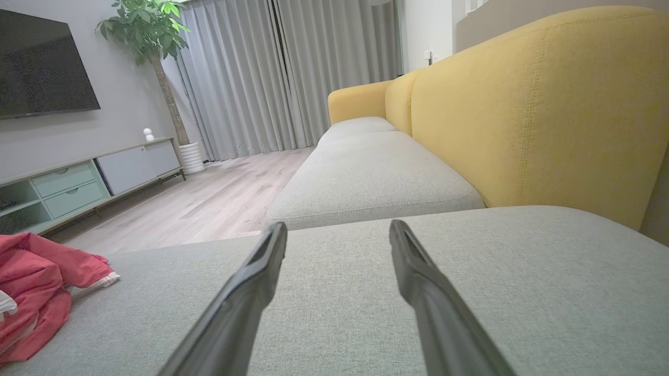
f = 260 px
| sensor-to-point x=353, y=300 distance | 27cm |
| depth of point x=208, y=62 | 333cm |
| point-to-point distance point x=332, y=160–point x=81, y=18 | 299cm |
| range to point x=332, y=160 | 97cm |
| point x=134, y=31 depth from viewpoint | 244cm |
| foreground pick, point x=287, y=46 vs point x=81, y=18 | point x=81, y=18 |
